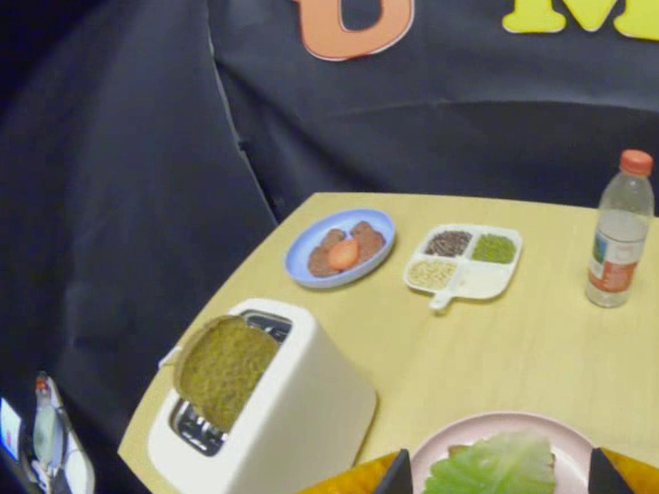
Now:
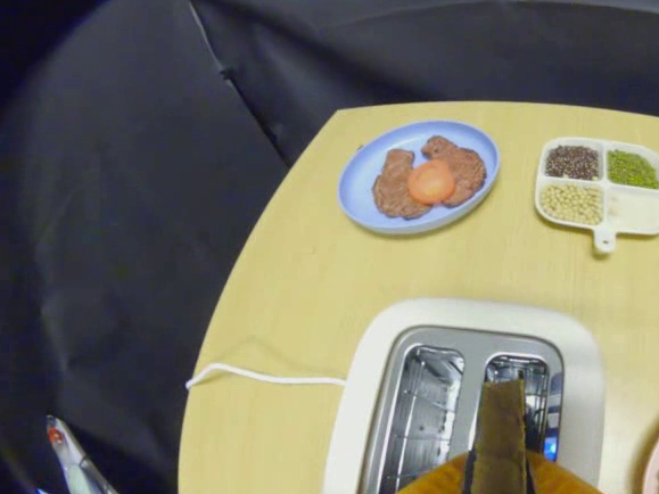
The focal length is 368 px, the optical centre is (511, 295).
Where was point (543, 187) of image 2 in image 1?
[415, 262]
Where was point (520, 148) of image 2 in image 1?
[418, 232]
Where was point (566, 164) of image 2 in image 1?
[441, 245]
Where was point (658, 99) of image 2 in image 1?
[567, 187]
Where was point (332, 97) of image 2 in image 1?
[317, 181]
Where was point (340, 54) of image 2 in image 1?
[321, 145]
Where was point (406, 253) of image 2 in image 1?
[313, 302]
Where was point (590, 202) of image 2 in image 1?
[444, 273]
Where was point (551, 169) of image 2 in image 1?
[428, 248]
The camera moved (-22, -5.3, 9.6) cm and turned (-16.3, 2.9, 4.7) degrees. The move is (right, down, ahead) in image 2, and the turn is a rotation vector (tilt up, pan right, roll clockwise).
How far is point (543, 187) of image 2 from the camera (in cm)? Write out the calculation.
Match in image 1: (415, 262)
Lens distortion: too large to triangulate
Depth by eye ≈ 40.5 cm
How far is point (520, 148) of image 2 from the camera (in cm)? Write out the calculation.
Match in image 1: (418, 232)
Lens distortion: too large to triangulate
Depth by eye ≈ 45.9 cm
